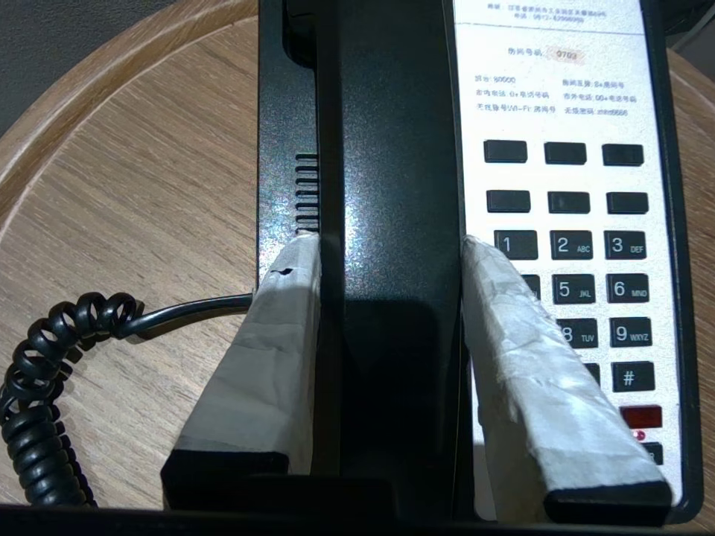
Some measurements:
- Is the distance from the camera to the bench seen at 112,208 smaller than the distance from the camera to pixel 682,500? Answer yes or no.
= no
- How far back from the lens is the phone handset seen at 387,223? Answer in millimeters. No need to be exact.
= 102
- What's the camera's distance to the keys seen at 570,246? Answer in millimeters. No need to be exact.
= 169
